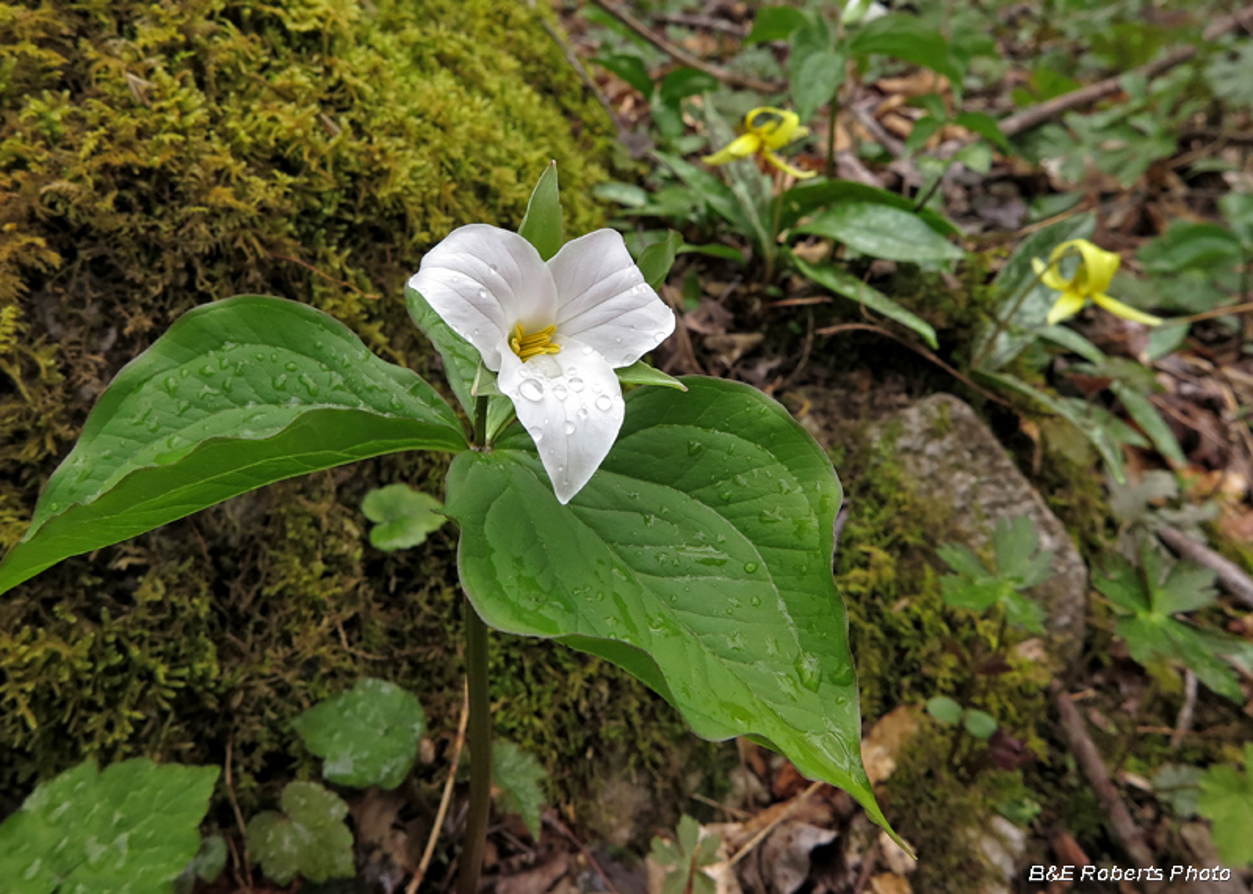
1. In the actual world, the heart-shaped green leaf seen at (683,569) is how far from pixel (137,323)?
0.168 m
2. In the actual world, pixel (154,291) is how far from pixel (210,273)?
0.016 m
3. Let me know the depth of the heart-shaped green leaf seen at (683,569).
0.172 m
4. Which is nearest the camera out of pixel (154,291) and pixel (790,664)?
pixel (790,664)
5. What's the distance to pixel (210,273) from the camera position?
0.233 m
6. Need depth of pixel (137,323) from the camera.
0.223 m
